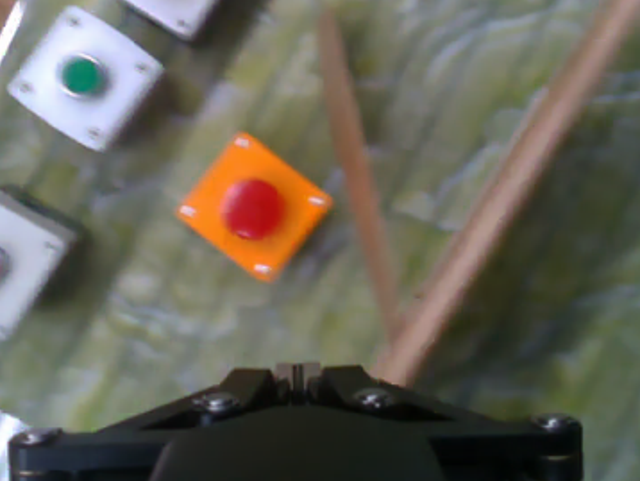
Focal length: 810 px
> For a two-finger grasp, how wide is the orange box?
1. 79 millimeters
2. 111 millimeters
1.
> Distance, the orange box at (227, 206) to the light-brown wooden stick at (549, 118)?
1. 410 millimeters
2. 230 millimeters
2.
> Which of these two is further from the camera: the light-brown wooden stick at (549, 118), the orange box?
1. the light-brown wooden stick
2. the orange box
2.
